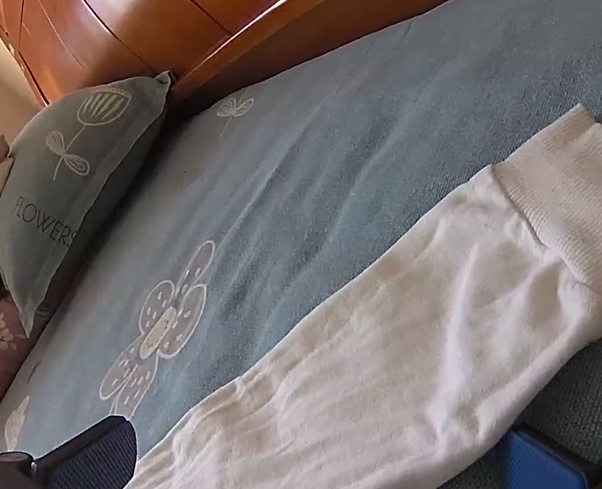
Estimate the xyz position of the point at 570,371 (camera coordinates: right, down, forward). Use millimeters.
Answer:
(72, 33, 137)

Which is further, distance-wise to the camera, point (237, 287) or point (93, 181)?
point (93, 181)

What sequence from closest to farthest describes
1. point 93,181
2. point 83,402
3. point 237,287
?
point 237,287 → point 83,402 → point 93,181

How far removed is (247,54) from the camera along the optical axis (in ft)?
2.074

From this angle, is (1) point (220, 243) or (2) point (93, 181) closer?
(1) point (220, 243)

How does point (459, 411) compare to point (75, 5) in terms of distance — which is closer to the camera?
point (459, 411)

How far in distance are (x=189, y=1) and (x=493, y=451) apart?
640mm

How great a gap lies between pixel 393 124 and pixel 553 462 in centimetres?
24.3

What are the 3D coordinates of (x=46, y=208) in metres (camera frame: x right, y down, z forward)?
(-0.382, -0.059, 0.791)

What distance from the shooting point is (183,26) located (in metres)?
0.700

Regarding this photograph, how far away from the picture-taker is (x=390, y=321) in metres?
0.203

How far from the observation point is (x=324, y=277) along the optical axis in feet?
0.878

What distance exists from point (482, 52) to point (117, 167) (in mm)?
660

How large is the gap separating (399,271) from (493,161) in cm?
6.0

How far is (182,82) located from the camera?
0.788 meters

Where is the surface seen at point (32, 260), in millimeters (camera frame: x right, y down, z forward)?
(-401, 17, 779)

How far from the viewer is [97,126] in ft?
2.714

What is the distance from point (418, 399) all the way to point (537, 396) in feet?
0.142

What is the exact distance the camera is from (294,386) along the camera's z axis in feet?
0.737

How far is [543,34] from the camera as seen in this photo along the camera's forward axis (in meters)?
0.251

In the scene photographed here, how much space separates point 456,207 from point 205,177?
41.3cm

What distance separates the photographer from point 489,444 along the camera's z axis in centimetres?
13.5

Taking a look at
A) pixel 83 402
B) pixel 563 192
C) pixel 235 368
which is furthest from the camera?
pixel 83 402
